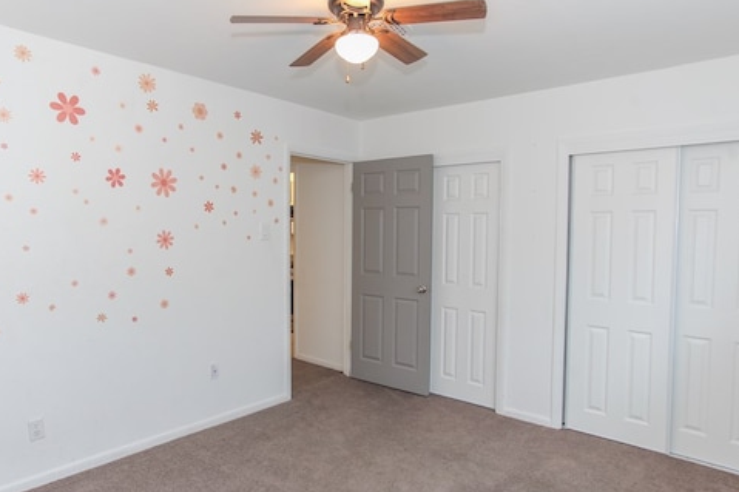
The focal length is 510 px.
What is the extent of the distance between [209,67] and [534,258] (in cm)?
254

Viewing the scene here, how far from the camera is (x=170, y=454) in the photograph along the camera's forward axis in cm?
302

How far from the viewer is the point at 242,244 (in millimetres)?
3641

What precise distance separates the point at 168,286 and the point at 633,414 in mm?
3096

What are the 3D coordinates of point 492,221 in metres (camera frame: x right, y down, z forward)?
(0.93, -0.19, 3.98)

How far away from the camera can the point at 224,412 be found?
354 cm

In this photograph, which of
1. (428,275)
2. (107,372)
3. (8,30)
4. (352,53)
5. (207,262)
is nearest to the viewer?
(352,53)

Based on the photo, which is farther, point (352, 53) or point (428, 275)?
point (428, 275)

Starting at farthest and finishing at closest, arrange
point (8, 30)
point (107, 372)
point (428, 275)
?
point (428, 275), point (107, 372), point (8, 30)

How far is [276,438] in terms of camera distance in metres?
3.31

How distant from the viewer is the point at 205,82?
11.0 ft

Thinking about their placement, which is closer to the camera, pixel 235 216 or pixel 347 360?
pixel 235 216

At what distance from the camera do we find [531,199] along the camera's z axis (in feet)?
12.3

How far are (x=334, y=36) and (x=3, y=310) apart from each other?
210 centimetres

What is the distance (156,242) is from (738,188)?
343 cm

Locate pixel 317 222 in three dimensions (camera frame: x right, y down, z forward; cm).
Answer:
(-52, -23, 500)

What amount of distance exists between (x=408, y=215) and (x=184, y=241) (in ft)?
6.00

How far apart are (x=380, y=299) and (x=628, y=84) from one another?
2.39m

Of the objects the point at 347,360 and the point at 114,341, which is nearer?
the point at 114,341

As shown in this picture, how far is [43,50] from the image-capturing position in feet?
8.42

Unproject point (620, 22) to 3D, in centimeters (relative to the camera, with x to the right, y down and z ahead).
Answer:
(118, -105, 253)

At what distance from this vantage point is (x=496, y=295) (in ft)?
13.0

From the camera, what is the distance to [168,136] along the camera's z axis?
316cm
